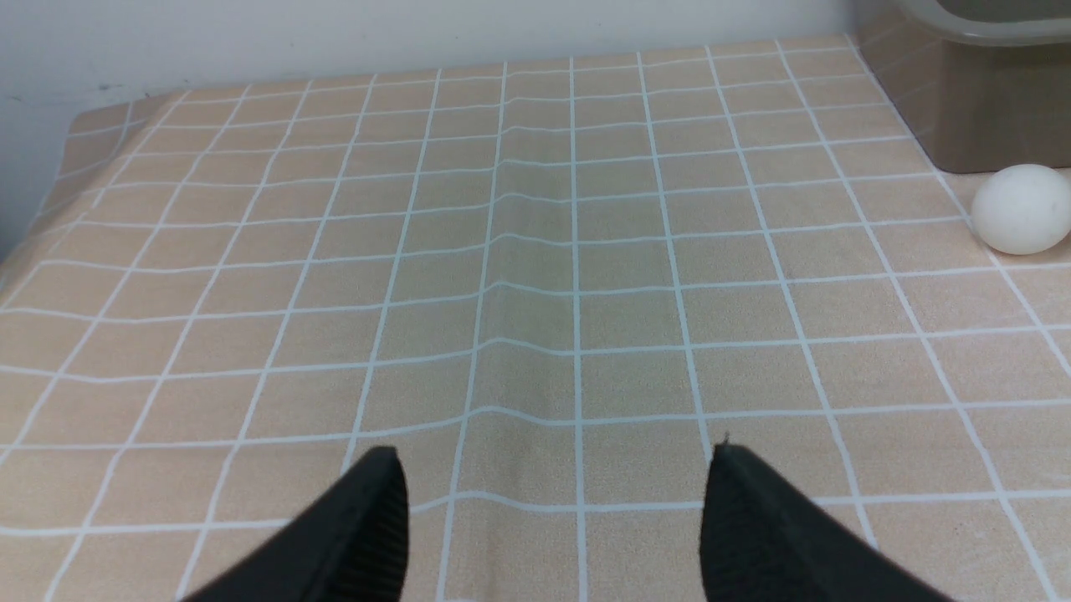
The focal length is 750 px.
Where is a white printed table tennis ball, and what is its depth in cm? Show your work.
Position in the image: (1021, 211)
Edges: (1021, 165), (1021, 254)
Size in pixels = 254 - 165 = 89 px
Real size ≈ 3.9 cm
Depth = focal length · real size / size in pixels = 750 · 3.9 / 89 = 32.9 cm
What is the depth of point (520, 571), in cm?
25.6
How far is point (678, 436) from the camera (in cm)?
29.2
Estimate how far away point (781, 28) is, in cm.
54.3
